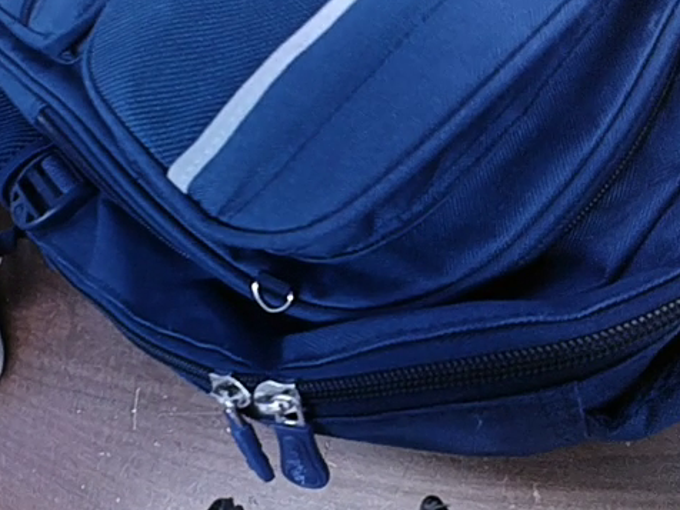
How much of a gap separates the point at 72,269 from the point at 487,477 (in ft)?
0.540

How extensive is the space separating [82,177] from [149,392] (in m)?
0.093

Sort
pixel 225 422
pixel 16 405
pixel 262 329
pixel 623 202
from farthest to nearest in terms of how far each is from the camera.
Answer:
pixel 16 405
pixel 225 422
pixel 262 329
pixel 623 202

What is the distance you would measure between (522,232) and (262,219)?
2.59 inches

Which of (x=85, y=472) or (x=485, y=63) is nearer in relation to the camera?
(x=485, y=63)

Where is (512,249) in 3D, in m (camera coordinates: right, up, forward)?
(0.043, 0.001, 0.115)

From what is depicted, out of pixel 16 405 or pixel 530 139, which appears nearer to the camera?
pixel 530 139

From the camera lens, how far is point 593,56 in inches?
4.13

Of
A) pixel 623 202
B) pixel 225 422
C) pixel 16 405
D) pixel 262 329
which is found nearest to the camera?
pixel 623 202

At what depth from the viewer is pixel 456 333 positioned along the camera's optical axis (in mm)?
98

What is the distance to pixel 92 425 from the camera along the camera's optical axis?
0.189m

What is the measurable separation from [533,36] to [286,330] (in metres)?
0.104

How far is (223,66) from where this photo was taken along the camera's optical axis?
0.141 metres

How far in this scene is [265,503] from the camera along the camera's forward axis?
0.162 metres

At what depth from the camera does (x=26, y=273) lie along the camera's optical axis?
0.218 m

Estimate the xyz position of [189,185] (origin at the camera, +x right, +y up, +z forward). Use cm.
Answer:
(-4.3, 2.0, 13.3)

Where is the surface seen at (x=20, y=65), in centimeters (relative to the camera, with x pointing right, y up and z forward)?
(-14.8, 9.0, 18.1)

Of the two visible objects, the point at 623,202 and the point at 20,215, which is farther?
the point at 20,215

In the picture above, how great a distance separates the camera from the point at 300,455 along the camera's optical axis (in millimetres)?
117

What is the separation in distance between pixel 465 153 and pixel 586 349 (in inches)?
2.23

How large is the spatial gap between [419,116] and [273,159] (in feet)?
0.133

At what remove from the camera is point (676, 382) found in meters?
0.087

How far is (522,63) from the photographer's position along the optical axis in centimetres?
10.5
